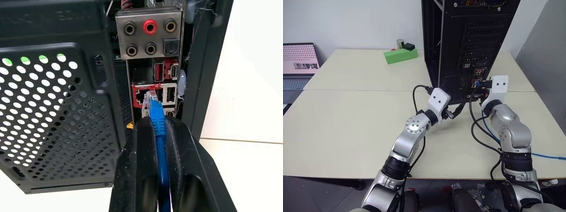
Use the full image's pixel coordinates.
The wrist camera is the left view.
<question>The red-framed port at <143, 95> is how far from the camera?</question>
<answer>12.7 cm</answer>
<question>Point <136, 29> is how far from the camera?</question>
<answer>9.7 cm</answer>
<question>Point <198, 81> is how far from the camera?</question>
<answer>11.9 cm</answer>
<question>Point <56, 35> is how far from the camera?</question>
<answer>9.3 cm</answer>
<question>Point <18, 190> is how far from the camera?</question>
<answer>20.5 cm</answer>
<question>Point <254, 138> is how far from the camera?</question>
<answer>24.0 cm</answer>
